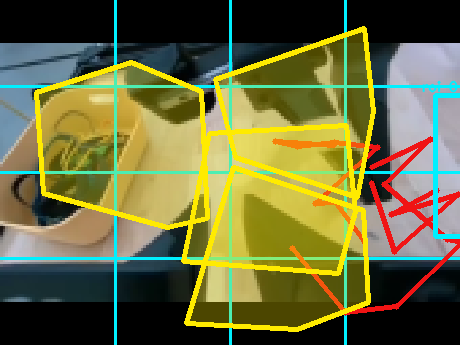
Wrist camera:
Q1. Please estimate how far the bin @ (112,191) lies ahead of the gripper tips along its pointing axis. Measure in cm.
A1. Estimated 16.3 centimeters.

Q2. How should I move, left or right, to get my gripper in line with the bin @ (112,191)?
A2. Left, no doubt.

